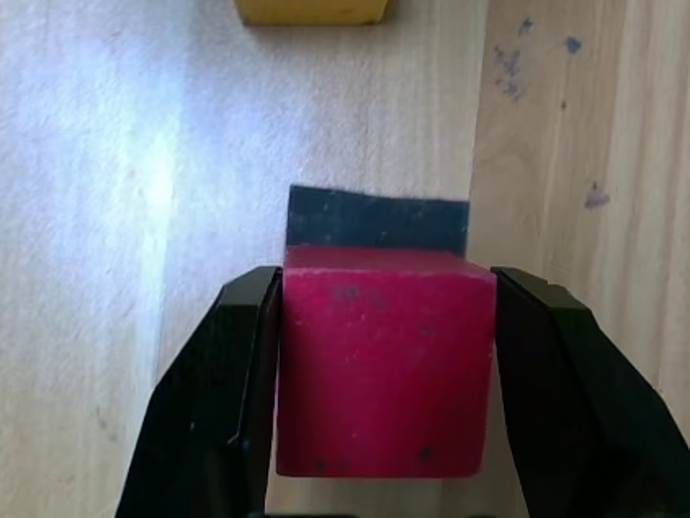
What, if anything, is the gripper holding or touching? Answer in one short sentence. The gripper is holding a red block between its two black fingers.
camera distance: pixel x=689, y=43 less than the red block at x=383, y=363? nope
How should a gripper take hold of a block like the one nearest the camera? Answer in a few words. By two opposite flat sides.
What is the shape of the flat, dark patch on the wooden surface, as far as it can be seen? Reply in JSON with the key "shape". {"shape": "rectangular"}
